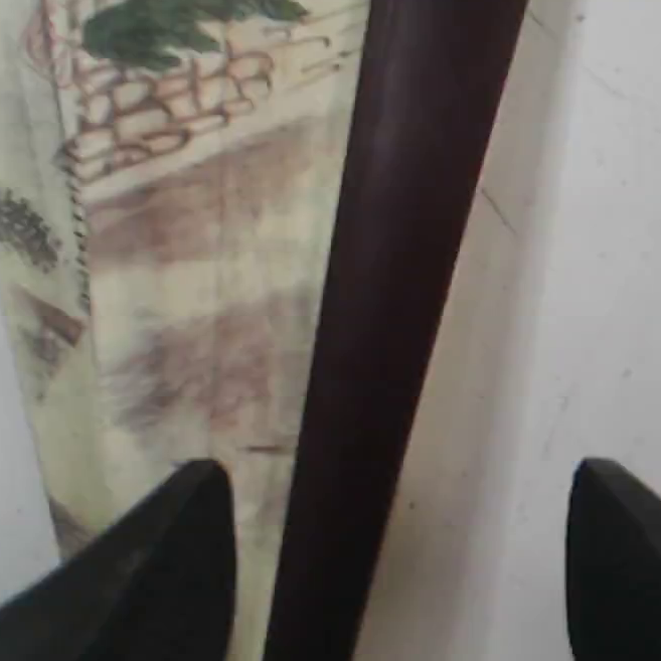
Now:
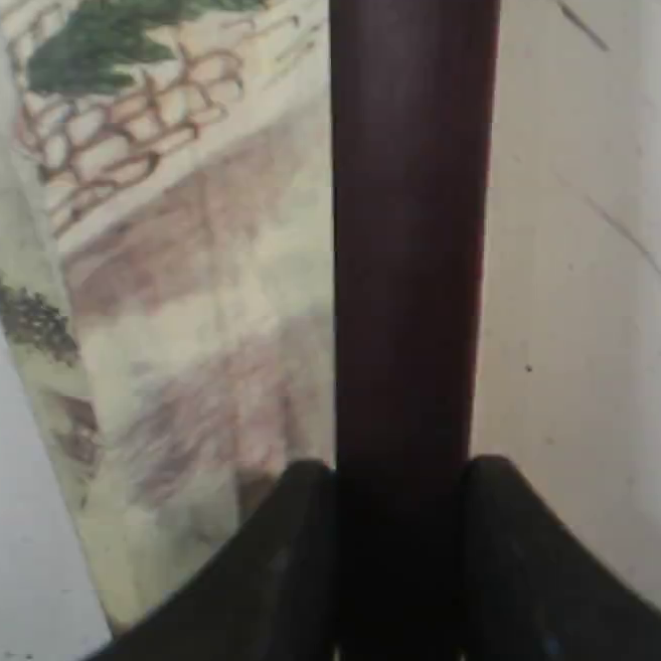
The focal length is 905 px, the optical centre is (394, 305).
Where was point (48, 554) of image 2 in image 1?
[2, 478]
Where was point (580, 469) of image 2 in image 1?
[442, 386]
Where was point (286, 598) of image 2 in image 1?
on the gripper
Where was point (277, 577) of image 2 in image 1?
on the gripper
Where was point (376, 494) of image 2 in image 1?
on the gripper
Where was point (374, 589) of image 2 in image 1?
on the gripper
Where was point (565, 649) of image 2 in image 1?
on the gripper
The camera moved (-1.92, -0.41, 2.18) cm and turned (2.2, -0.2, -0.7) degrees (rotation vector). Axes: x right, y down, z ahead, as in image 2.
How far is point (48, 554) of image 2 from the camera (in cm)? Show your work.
Same point in image 1: (2, 478)
Lens distortion: small
Corrected for the turn = (2, 478) rotated by (-2.2, 0.2, 0.7) degrees = (0, 509)
Parallax in x = 0 - 48 = -48 px
Pixels from centre = 0 - 394 = -394 px
Depth = (focal length * move right - pixels from centre * move ahead) / parallax = (905 * (-1.92) - (-394) * 2.18) / (-48) = (-1737.6 - (-858.92)) / (-48) = -878.68 / (-48) = 18.3 cm
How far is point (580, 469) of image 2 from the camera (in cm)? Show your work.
Same point in image 1: (442, 386)
Lens distortion: small
Corrected for the turn = (442, 386) rotated by (-2.2, 0.2, 0.7) degrees = (444, 422)
Parallax in x = 444 - 580 = -136 px
Pixels from centre = 444 - 394 = 50 px
Depth = (focal length * move right - pixels from centre * move ahead) / parallax = (905 * (-1.92) - 50 * 2.18) / (-136) = (-1737.6 - 109) / (-136) = -1846.6 / (-136) = 13.6 cm
